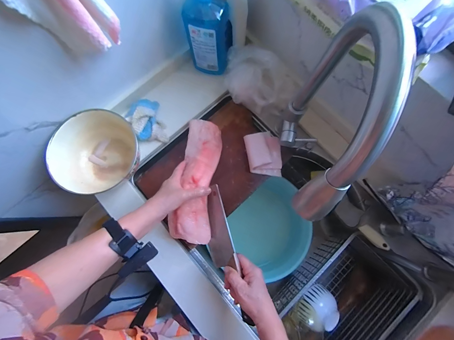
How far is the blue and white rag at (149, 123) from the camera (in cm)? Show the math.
Edge pixels: (146, 98), (146, 141)
Real span ≈ 11.6 cm
Apparent span = 141 - 98 = 43 px
Focal length ≈ 210 px
Distance = focal length · real span / apparent span = 210 · 11.6 / 43 = 56.7 cm
